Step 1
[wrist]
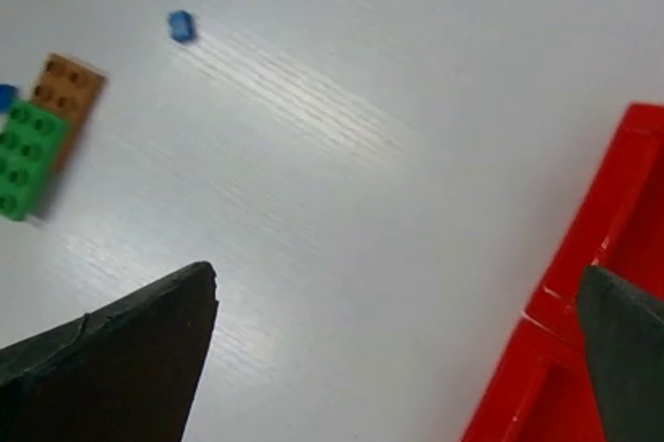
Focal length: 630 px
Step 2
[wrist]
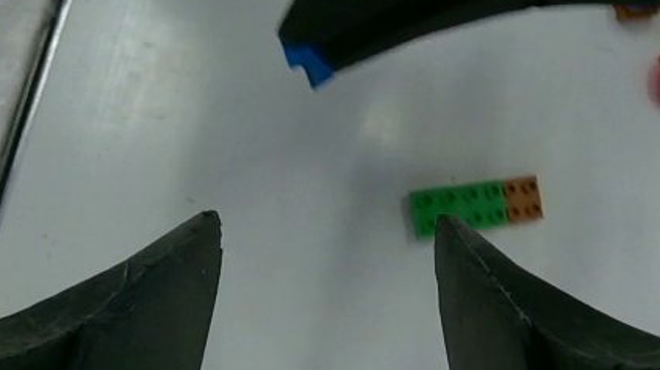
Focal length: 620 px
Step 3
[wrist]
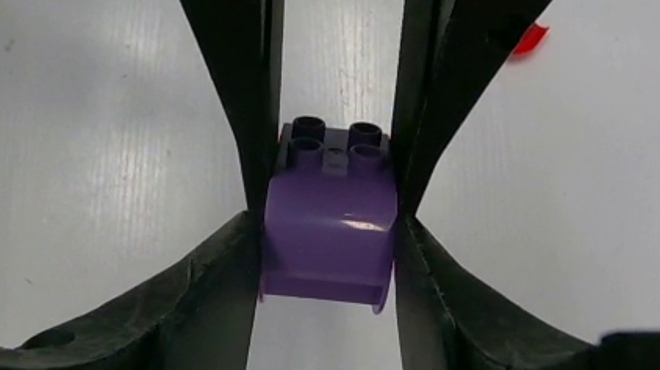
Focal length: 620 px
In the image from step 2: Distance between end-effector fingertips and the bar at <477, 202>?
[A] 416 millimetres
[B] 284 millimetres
[B] 284 millimetres
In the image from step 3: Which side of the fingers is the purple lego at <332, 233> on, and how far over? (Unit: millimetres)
right by 2 millimetres
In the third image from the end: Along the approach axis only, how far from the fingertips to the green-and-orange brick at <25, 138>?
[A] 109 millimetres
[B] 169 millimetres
[B] 169 millimetres
